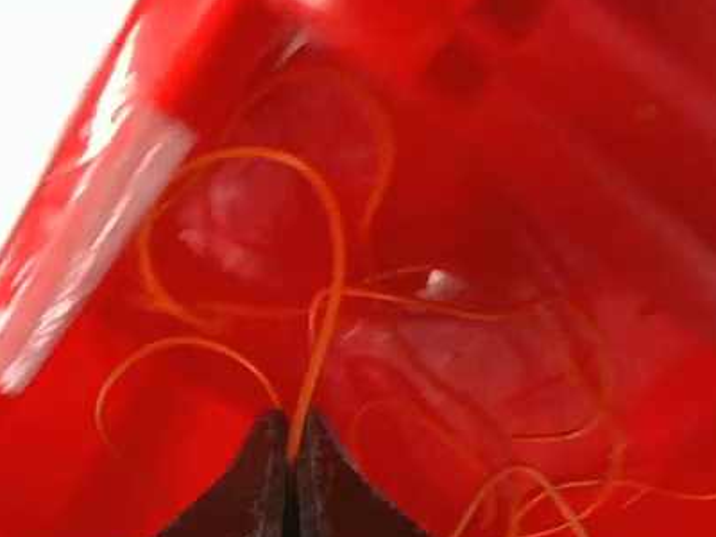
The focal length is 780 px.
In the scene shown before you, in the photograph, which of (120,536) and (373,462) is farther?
(373,462)

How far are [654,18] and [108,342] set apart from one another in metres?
0.138

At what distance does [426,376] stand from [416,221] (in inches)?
1.60

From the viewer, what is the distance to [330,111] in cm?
17.0

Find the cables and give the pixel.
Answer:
(321, 349)

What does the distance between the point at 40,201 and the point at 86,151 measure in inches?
0.42

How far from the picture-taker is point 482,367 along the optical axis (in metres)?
0.192

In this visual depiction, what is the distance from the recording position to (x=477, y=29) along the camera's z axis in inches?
3.66

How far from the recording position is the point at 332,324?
18.6cm

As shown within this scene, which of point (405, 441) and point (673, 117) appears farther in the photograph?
point (405, 441)

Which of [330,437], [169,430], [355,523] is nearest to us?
[355,523]

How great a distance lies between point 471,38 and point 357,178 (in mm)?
84

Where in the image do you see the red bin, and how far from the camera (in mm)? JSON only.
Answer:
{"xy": [684, 135], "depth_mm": 95}

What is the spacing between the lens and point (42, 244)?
0.108 m

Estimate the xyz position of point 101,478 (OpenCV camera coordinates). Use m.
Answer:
(-0.059, 0.048, 0.170)

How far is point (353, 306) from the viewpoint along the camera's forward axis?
18.7 centimetres

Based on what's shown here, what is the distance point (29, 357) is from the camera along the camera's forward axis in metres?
0.116

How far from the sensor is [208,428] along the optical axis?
19.2cm

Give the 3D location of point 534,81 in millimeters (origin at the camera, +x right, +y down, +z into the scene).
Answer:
(20, -22, 94)
